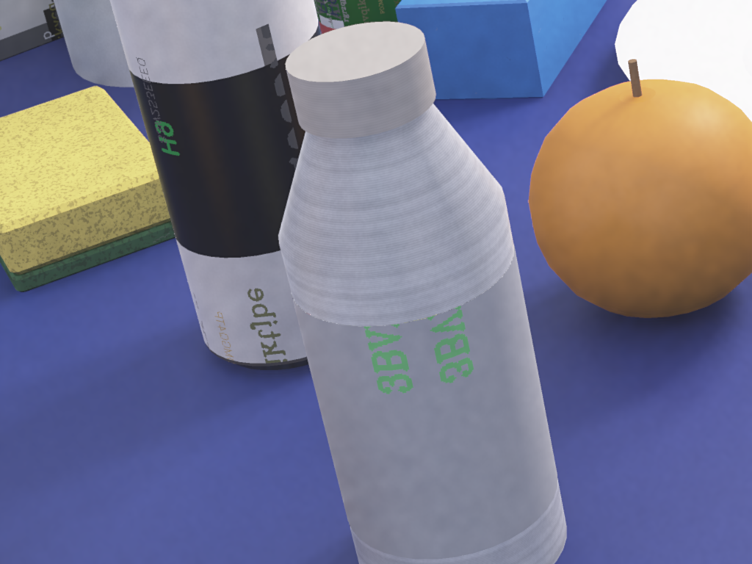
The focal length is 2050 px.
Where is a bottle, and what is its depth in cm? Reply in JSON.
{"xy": [413, 314], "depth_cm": 43.5}
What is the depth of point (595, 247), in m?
0.54
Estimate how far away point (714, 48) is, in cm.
69.8
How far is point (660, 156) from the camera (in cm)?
53.1
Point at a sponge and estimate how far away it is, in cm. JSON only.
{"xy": [76, 189], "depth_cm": 65.9}
